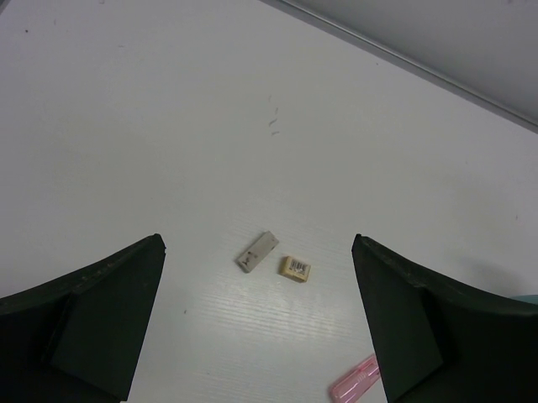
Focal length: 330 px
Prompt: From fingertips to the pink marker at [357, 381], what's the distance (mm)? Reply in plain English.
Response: About 329 mm.

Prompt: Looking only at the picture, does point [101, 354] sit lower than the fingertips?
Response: Yes.

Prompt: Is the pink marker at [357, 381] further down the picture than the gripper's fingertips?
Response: Yes.

